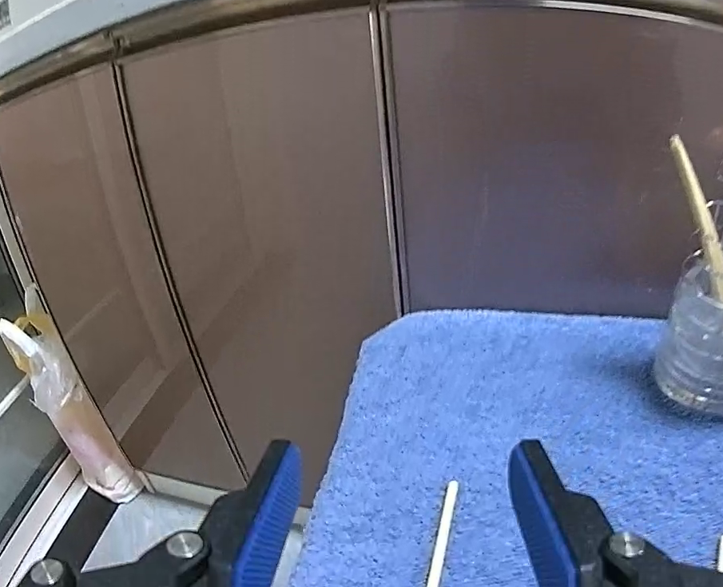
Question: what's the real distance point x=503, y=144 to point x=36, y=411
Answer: 97.2 centimeters

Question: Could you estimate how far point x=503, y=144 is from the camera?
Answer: 35.2 centimeters

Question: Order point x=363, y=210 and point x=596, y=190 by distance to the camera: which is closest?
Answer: Point x=596, y=190

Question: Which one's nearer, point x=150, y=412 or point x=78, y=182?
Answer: Point x=78, y=182

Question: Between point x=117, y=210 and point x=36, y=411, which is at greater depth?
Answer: Point x=36, y=411

